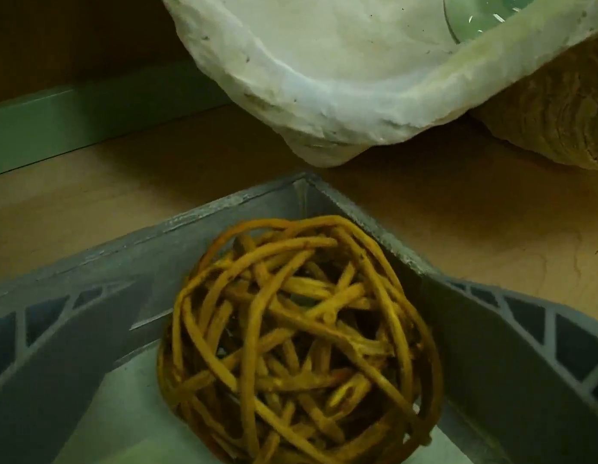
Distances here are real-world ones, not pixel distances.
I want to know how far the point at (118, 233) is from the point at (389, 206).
~6.5 in

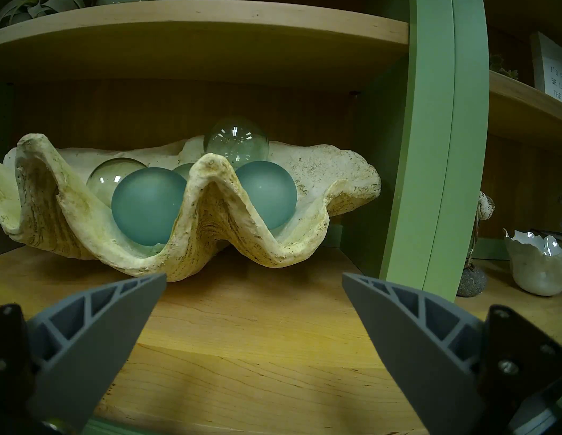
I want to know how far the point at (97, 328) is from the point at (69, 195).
~8.1 in

